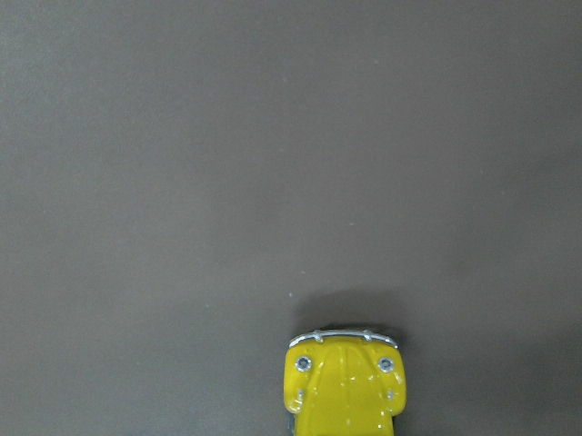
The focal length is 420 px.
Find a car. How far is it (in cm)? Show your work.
Location: (344, 381)
Edge pixels: (284, 382), (405, 382)
Span in the image = 405 − 284 = 121 px
Actual span ≈ 4.7 cm
Distance = focal length × actual span ÷ span in the image = 420 × 4.7 ÷ 121 = 16.3 cm
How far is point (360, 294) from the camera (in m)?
0.175
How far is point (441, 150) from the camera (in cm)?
15.5
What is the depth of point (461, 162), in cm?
15.6
